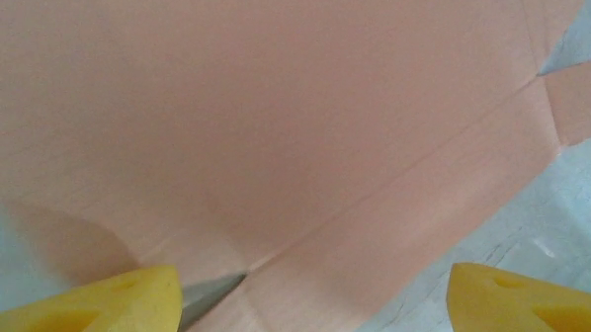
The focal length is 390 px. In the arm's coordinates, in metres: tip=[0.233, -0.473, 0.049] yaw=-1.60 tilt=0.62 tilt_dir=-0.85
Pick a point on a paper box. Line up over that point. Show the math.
Paper box: at (297, 77)
Where the gripper would land: (272, 252)
Gap right in the image ≈ 0.007 m
Gap up in the image ≈ 0.052 m
Image right, in the arm's axes = (cos(yaw), sin(yaw)) = (cos(-1.60), sin(-1.60)) = (-0.029, -1.000)
Image up, in the arm's axes = (-sin(yaw), cos(yaw)) = (1.000, -0.029)
Move = gap right * image right + gap up * image up = 0.007 * (-0.029, -1.000) + 0.052 * (1.000, -0.029) = (0.052, -0.009) m
New position = tip + move = (0.233, -0.473) + (0.052, -0.009) = (0.285, -0.482) m
Distance to move = sqrt(0.052^2 + (-0.009)^2) = 0.053 m
Lined up before moving (within 0.02 m)? 0.053 >= 0.02, so no
